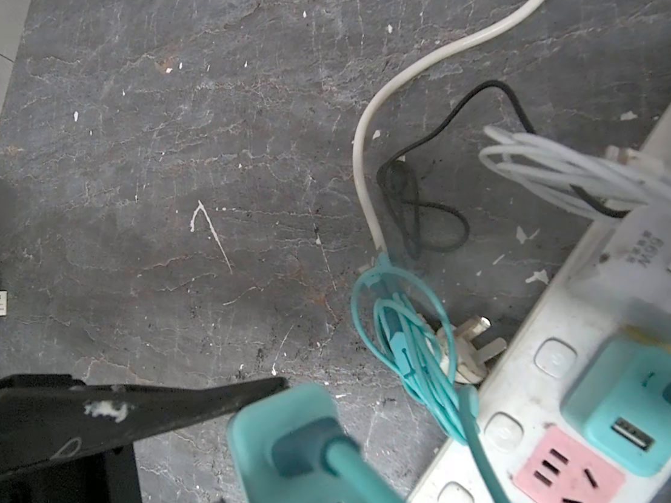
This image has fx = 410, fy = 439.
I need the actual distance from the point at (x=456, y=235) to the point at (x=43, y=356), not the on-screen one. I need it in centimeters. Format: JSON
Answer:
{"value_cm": 40.5}
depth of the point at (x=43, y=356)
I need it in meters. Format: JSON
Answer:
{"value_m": 0.385}
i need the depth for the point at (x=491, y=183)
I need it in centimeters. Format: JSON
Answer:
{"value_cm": 25.2}
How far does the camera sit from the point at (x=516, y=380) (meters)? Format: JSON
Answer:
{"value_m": 0.203}
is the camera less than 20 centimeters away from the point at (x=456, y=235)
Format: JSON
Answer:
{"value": false}
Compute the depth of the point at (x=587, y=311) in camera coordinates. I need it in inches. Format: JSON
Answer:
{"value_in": 7.7}
